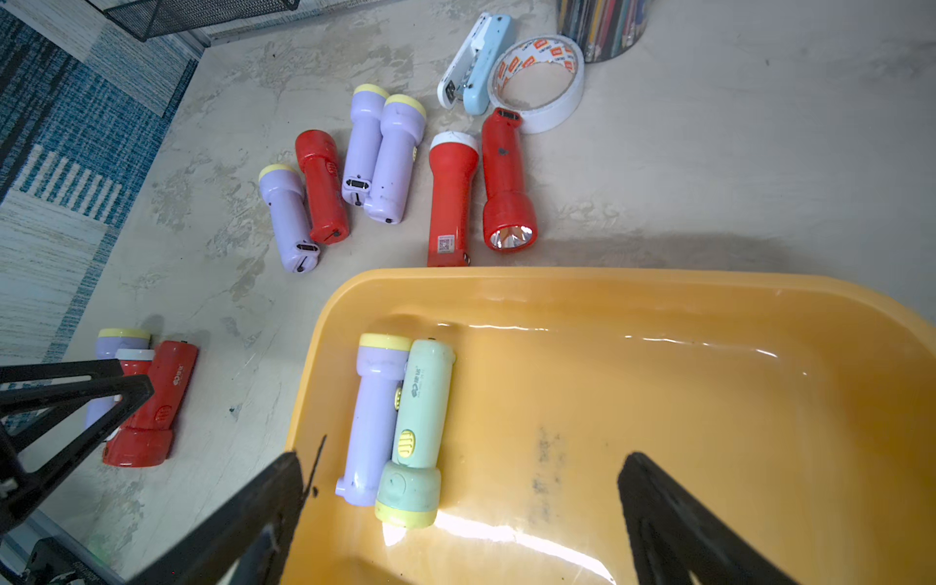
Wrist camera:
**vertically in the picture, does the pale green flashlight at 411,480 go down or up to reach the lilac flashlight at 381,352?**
up

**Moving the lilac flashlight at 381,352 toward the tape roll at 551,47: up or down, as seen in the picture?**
up

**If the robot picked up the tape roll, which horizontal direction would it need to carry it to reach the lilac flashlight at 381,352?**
left

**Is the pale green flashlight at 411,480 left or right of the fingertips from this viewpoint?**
left

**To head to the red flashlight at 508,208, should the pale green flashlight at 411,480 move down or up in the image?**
up

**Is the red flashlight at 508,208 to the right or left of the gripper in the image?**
right

